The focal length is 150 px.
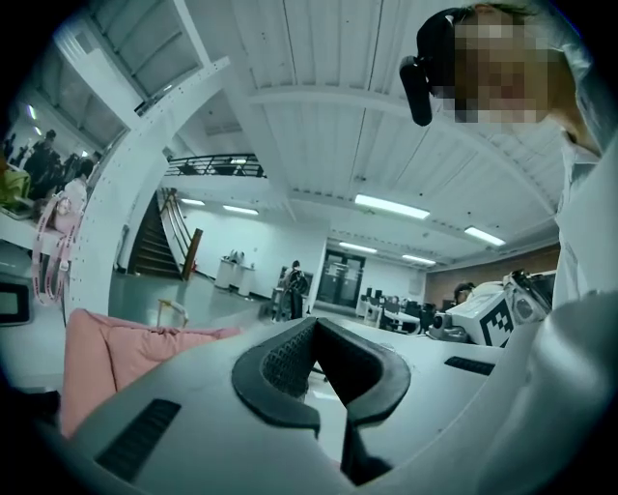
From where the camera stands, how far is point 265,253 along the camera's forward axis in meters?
3.870

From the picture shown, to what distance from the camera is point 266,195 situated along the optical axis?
3.466 meters

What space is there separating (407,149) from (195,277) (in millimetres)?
5081

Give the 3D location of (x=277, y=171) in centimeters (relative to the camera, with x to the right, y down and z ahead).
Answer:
(-60.2, -130.2, 233.3)

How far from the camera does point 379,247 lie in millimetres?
4404

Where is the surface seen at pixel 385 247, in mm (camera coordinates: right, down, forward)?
(2331, 40, 4366)

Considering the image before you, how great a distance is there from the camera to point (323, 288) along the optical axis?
15.512 feet

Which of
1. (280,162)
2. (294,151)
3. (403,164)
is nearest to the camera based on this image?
(403,164)

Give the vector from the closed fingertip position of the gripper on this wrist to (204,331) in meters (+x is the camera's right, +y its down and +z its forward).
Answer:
(-0.426, 0.274, 0.333)

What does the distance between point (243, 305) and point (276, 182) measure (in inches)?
99.20

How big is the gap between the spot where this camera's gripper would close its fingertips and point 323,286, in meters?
4.818

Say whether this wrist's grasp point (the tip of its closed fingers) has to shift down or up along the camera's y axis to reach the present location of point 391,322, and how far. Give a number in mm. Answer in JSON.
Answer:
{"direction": "down", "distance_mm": 1548}

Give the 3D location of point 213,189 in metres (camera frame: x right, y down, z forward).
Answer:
(-2.704, -1.587, 3.423)

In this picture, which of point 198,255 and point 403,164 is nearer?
point 403,164

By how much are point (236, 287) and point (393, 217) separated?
4.065m

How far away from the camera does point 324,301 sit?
463.7cm

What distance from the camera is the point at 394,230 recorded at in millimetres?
3538

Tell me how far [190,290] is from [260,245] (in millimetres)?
2072

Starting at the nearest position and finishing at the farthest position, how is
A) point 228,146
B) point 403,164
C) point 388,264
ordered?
point 403,164, point 228,146, point 388,264

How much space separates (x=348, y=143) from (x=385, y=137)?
0.479 meters

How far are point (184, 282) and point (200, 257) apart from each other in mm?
1423

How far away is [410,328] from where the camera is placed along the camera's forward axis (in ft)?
8.258

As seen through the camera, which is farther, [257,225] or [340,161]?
[257,225]

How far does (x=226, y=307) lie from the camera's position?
233.0cm

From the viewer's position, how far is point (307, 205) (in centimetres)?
348.9

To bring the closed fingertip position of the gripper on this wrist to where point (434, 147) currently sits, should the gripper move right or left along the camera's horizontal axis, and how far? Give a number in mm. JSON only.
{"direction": "right", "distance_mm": 1442}

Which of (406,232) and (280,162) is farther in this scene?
(406,232)
